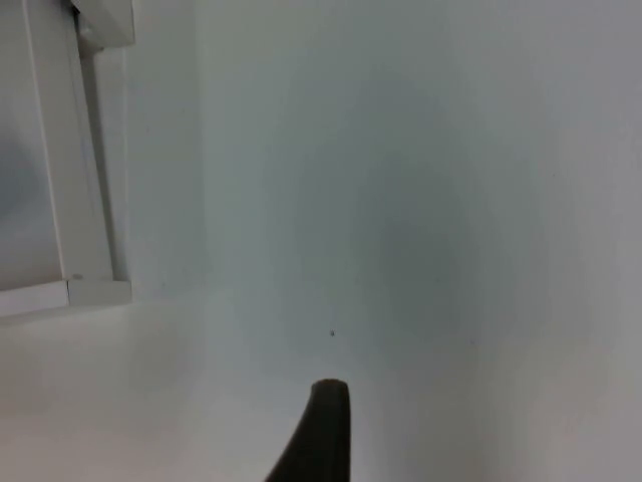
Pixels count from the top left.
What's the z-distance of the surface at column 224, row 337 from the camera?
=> 33.4 cm or so.
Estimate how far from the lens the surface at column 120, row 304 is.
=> 34.1 cm from the camera.
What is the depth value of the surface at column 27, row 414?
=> Its depth is about 33.5 cm.
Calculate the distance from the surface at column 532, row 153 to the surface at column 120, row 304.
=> About 24.2 cm.
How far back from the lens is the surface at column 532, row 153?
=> Roughly 33.7 cm.
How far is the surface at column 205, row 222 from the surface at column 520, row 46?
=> About 20.4 cm, straight-line.
